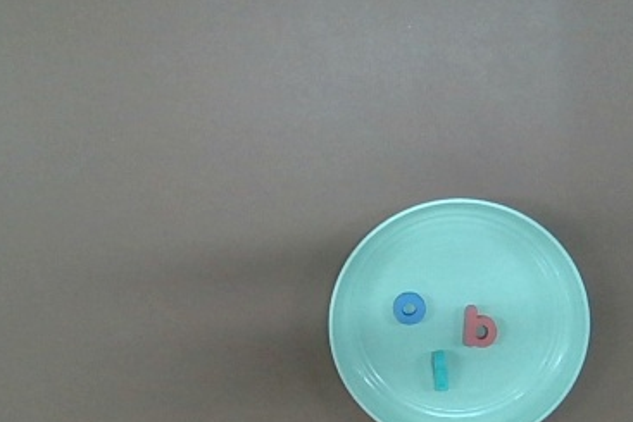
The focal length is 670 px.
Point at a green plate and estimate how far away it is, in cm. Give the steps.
Location: (454, 252)
Edges: (330, 323), (589, 323)
Size in pixels = 589 - 330 = 259 px
Real size ≈ 19.5 cm
Distance from the camera = focal length * real size / size in pixels = 670 * 19.5 / 259 = 50.4 cm
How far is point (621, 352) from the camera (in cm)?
52.6
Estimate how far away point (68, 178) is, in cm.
53.8
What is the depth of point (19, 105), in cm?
53.4
